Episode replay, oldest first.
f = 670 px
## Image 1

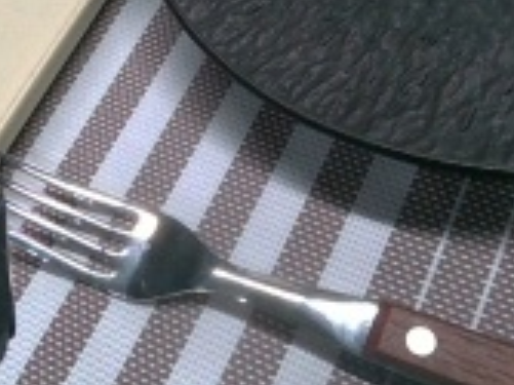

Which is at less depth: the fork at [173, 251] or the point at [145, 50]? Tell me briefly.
The fork at [173, 251], it seems.
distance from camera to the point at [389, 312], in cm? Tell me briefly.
The camera is 14.7 centimetres from the point at [389, 312].
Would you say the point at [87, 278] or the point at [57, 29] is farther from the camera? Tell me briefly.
That would be the point at [57, 29].
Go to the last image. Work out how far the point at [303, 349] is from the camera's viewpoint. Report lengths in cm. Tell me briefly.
The camera is 15.8 centimetres from the point at [303, 349].
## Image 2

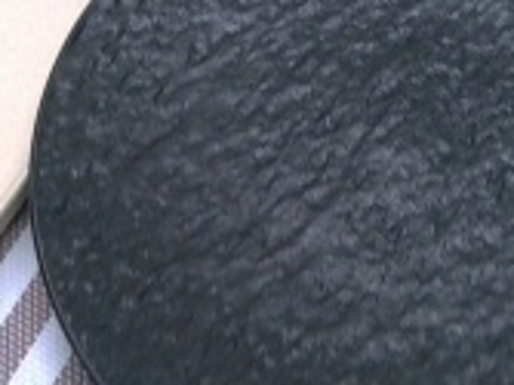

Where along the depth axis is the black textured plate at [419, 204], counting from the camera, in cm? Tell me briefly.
The camera is 18.6 centimetres from the black textured plate at [419, 204].
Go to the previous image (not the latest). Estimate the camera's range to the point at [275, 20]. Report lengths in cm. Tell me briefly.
Maybe 17.7 centimetres.
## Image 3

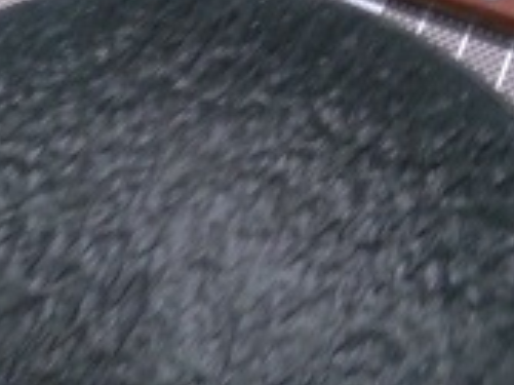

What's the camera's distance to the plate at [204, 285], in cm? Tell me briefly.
Roughly 16.0 centimetres.
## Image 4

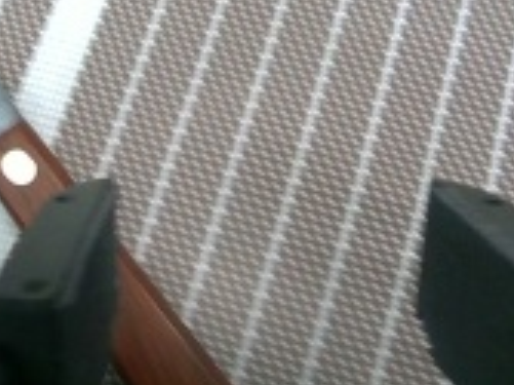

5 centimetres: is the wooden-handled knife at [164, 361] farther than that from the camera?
Yes
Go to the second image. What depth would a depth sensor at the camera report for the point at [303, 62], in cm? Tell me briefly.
Roughly 20.6 centimetres from the viewpoint.
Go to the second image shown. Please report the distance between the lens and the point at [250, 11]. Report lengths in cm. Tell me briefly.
21.2 centimetres or so.
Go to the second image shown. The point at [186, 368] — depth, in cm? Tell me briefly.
The camera is 15.9 centimetres from the point at [186, 368].
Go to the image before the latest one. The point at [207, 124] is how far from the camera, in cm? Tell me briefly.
Close to 17.2 centimetres.
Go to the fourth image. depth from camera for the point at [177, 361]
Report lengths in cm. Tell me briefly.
The depth is 11.1 centimetres.
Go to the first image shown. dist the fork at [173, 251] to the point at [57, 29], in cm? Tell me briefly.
My estimate is 8.6 centimetres.
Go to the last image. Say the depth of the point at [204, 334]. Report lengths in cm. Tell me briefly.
It's 13.0 centimetres away.
